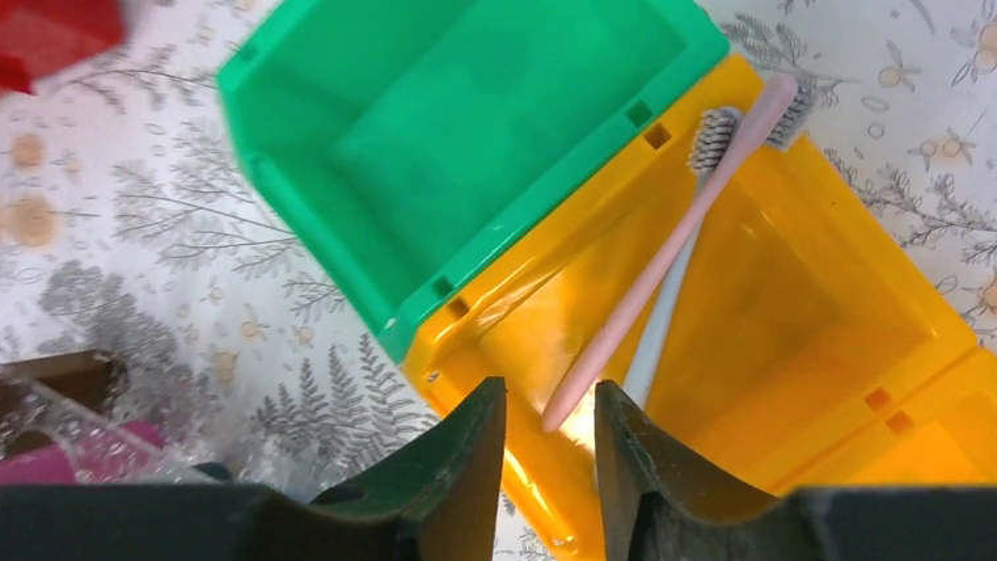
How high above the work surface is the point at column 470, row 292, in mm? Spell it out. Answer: seventy-nine millimetres
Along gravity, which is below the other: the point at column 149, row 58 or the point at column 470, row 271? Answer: the point at column 149, row 58
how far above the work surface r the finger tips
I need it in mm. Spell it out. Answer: one hundred twenty-six millimetres
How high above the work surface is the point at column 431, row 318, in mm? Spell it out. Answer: seventy-eight millimetres
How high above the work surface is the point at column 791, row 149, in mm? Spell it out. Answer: eighty millimetres
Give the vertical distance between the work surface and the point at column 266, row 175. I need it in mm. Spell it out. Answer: forty-three millimetres
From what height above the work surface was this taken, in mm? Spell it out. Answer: two hundred seventy millimetres
